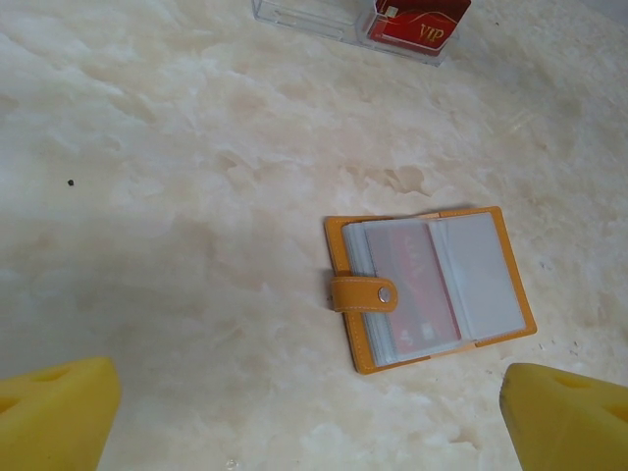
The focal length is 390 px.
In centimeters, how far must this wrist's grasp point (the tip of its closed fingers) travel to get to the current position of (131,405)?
13.0

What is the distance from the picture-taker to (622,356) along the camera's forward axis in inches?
13.91

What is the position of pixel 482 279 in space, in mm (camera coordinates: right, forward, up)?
(130, 285, -30)

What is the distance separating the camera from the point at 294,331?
0.230m

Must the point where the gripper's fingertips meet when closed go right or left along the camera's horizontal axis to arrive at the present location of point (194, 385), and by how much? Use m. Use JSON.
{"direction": "left", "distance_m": 0.058}

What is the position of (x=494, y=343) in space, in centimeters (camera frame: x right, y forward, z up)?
(14.2, 29.2, -8.0)

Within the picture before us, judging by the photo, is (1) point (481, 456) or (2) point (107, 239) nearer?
(2) point (107, 239)

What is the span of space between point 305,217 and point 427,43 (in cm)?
23.8

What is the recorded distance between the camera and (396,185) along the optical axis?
12.09 inches

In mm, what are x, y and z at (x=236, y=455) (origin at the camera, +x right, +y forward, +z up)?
(-36, 193, -109)

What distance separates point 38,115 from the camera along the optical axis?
0.688ft

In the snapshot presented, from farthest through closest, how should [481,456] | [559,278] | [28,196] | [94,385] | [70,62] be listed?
[559,278] → [481,456] → [70,62] → [28,196] → [94,385]

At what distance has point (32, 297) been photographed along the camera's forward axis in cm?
18.0

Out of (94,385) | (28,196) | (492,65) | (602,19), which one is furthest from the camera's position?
(602,19)

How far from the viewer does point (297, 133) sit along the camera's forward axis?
0.282 metres

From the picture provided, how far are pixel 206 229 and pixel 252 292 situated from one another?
0.152 feet

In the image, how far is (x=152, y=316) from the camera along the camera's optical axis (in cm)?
19.9

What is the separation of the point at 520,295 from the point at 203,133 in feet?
0.847

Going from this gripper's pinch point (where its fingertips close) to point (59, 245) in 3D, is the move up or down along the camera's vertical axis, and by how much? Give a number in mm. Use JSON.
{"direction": "up", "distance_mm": 31}

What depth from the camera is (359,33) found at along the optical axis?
1.140 feet

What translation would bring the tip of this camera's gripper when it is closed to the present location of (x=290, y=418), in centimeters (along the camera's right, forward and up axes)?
(-1.0, 11.7, -6.4)

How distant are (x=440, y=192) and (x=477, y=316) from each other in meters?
0.109

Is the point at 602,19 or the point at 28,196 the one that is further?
the point at 602,19

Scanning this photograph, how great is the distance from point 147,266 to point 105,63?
0.438 feet

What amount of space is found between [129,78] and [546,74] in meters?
0.500

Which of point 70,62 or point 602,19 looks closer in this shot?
point 70,62

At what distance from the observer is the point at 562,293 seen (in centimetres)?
34.9
